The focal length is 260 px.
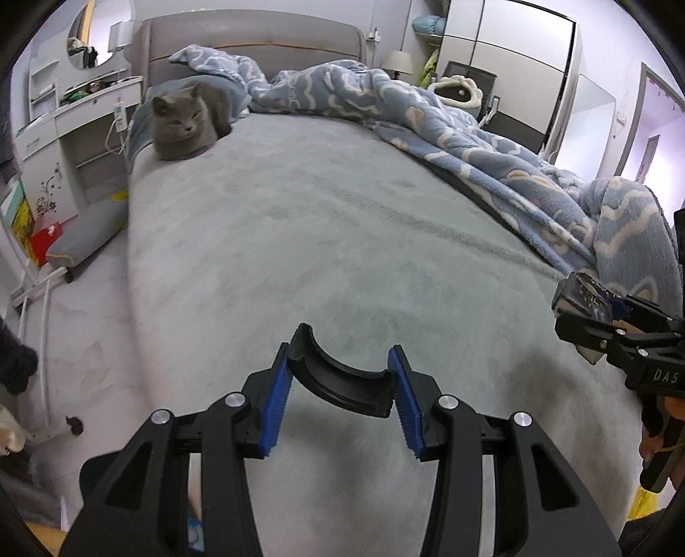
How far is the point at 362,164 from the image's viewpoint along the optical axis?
435 millimetres

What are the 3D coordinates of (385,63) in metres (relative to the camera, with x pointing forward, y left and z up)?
(1.625, -0.388, 1.873)

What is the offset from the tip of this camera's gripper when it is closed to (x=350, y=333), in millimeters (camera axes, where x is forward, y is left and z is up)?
(53, -7, 0)

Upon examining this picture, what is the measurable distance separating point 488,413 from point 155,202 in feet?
1.457

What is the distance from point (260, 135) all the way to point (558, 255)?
62.5cm

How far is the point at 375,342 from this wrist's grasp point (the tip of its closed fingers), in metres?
0.055

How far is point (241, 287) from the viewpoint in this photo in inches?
7.96

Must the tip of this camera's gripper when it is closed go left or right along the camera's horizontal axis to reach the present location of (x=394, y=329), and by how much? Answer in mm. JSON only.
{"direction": "right", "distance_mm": 40}

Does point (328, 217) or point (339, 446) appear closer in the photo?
point (339, 446)

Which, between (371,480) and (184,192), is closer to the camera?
(371,480)

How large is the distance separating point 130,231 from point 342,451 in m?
0.379

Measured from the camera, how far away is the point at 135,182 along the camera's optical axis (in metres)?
0.375

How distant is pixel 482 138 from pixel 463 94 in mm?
1120

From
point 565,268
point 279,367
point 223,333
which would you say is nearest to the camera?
point 279,367

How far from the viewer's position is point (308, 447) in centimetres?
12.6

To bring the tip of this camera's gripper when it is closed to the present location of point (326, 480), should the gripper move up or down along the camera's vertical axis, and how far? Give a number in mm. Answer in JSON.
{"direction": "down", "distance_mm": 72}

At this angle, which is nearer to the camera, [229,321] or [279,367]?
[279,367]

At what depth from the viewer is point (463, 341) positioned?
0.187m

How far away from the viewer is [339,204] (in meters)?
0.308

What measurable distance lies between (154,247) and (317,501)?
281 millimetres

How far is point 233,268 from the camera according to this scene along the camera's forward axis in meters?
0.216

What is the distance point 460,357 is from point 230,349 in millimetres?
166

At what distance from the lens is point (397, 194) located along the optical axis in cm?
35.8

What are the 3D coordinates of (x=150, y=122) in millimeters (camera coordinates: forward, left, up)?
(510, 561, 476)

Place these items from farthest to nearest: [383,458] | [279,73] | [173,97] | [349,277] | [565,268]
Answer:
[279,73], [173,97], [565,268], [349,277], [383,458]

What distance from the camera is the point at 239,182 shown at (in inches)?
12.97

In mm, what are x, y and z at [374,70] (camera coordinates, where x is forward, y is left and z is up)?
(599, -103, 646)
